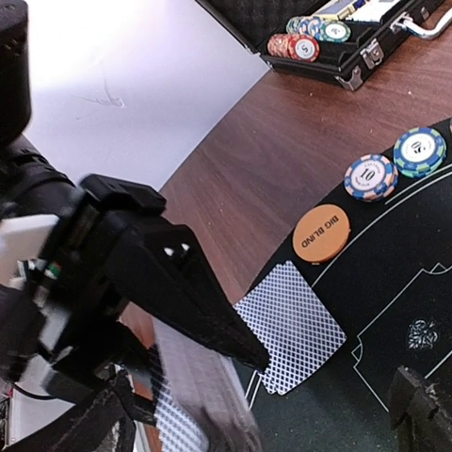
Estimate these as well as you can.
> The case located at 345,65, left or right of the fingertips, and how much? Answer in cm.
Maybe 8.4 centimeters right.
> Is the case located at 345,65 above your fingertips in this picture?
Yes.
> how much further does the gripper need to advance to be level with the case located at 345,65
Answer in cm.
26.4 centimeters or so.
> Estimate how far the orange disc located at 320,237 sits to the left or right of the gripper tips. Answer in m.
My estimate is 0.044 meters right.
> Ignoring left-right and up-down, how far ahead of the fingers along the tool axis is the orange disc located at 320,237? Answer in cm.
Approximately 15.2 centimeters.
